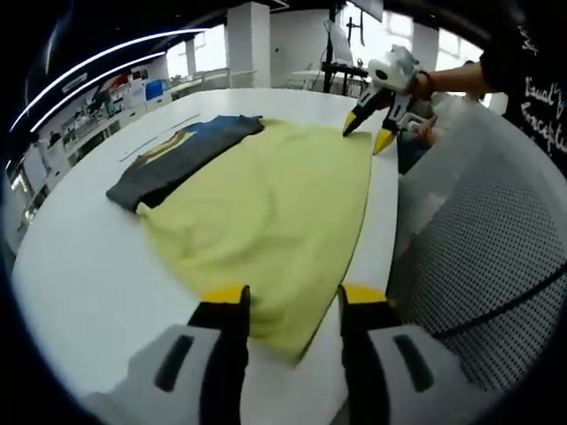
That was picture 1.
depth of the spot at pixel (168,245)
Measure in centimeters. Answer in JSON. {"answer_cm": 15.6}
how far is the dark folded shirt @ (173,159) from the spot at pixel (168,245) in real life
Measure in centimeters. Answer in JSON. {"answer_cm": 18.9}
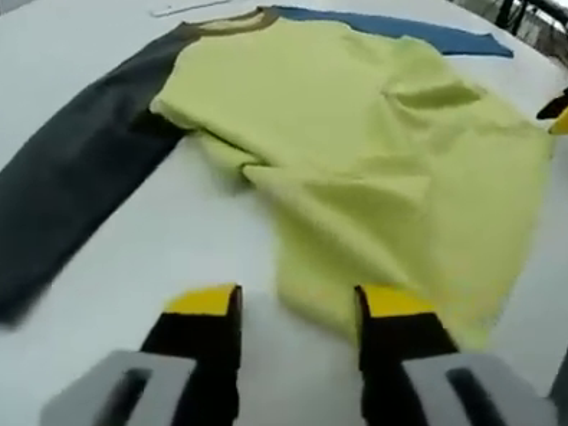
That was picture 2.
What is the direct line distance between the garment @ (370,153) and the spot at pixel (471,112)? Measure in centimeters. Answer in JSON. {"answer_cm": 15.4}
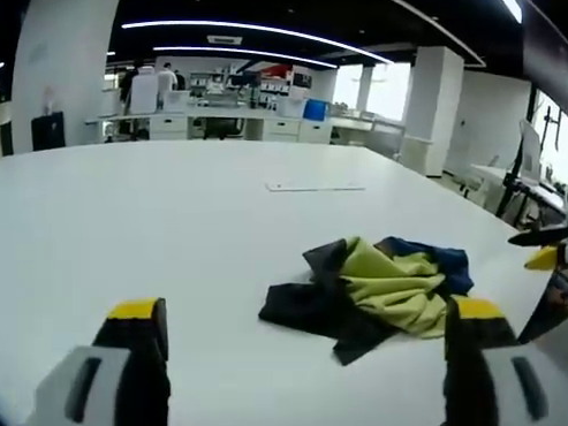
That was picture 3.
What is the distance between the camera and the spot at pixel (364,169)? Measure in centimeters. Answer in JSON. {"answer_cm": 90.4}
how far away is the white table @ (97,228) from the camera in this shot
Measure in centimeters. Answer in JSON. {"answer_cm": 35.7}
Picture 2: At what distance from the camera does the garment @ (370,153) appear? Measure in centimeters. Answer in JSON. {"answer_cm": 19.6}
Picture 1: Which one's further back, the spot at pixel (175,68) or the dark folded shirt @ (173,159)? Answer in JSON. {"answer": "spot at pixel (175,68)"}
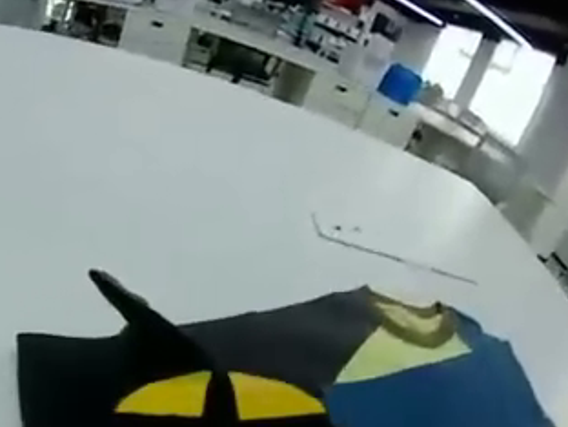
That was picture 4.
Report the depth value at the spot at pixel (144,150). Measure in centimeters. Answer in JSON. {"answer_cm": 46.2}
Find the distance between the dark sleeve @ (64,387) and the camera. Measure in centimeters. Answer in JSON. {"answer_cm": 17.7}
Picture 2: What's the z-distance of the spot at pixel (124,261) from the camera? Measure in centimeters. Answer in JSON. {"answer_cm": 14.8}
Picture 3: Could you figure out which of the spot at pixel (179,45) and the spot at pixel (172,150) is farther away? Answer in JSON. {"answer": "spot at pixel (179,45)"}
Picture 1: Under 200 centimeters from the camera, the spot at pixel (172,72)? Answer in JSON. {"answer": false}
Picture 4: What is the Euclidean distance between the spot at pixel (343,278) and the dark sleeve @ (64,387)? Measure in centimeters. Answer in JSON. {"answer_cm": 29.6}
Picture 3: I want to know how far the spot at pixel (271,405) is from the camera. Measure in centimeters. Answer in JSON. {"answer_cm": 16.8}
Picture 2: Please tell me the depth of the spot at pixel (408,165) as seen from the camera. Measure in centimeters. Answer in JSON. {"answer_cm": 18.2}
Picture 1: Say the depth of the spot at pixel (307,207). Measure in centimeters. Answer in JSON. {"answer_cm": 20.0}
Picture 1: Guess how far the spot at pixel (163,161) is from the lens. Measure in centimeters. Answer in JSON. {"answer_cm": 26.9}
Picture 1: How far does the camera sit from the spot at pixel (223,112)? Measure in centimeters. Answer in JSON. {"answer_cm": 48.7}
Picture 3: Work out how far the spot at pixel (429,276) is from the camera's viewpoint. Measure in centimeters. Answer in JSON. {"answer_cm": 30.7}
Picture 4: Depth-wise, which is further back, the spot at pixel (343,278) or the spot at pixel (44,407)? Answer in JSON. {"answer": "spot at pixel (343,278)"}
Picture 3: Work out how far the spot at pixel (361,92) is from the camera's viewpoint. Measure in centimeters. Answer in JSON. {"answer_cm": 587.6}
